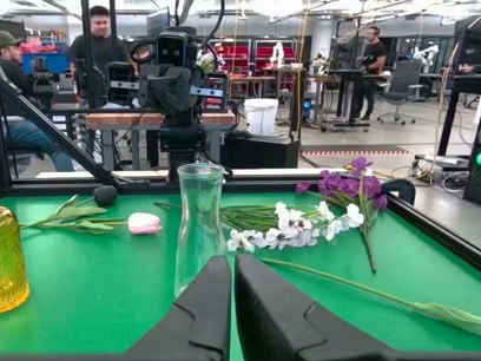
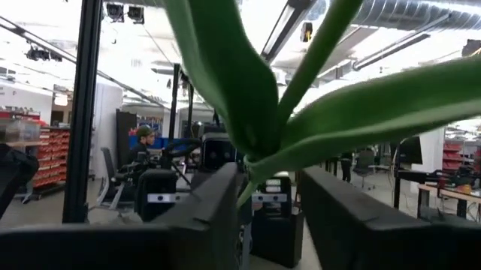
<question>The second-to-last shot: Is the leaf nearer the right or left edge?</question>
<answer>Right.</answer>
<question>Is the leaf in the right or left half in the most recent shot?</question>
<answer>Right.</answer>
